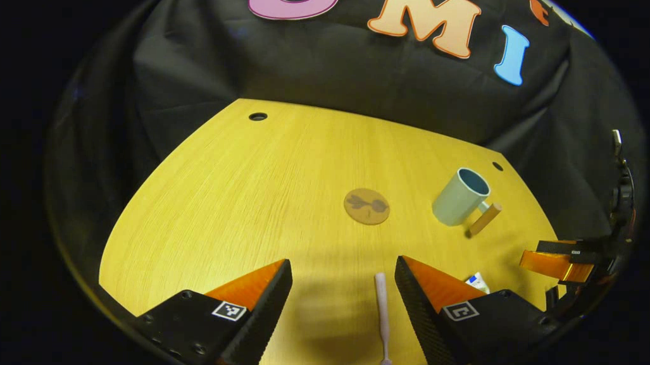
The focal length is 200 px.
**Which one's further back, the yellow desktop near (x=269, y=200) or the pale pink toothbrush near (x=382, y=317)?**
The yellow desktop

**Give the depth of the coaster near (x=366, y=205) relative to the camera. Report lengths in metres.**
0.339 metres

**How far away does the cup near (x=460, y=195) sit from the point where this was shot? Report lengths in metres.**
0.297 metres

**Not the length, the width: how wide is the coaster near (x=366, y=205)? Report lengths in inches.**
3.1 inches

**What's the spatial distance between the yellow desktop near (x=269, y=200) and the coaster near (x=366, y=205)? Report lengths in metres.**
0.162 metres

